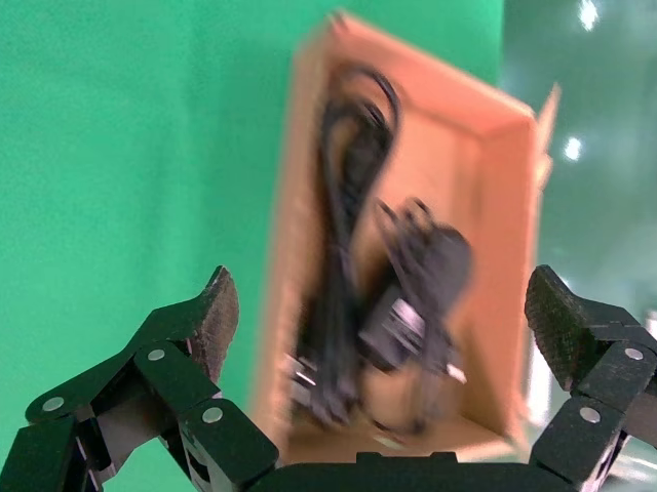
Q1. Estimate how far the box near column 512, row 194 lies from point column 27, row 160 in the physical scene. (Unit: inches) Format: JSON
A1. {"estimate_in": 13.1}

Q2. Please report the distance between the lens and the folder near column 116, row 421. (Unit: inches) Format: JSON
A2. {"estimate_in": null}

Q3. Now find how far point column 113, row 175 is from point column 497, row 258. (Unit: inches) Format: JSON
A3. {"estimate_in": 11.5}

